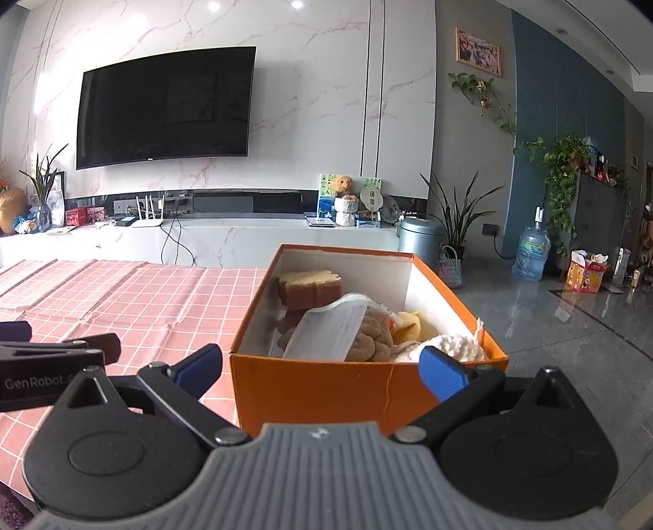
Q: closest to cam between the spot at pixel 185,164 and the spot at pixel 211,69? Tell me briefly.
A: I'd say the spot at pixel 211,69.
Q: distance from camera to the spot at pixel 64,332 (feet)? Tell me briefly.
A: Estimated at 1.1 feet.
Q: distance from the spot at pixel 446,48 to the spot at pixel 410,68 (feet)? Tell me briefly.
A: They're about 1.3 feet apart.
